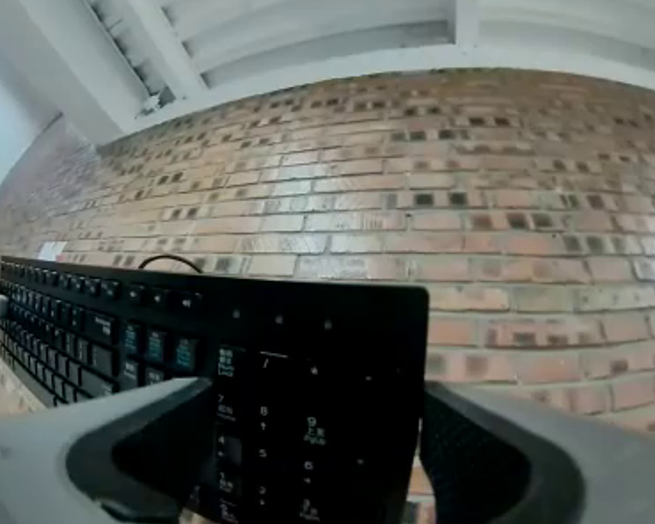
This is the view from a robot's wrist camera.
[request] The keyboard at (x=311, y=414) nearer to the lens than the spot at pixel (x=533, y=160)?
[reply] Yes
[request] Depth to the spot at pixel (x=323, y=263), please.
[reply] 0.572 metres.
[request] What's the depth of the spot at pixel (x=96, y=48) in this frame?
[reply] About 1.006 metres.
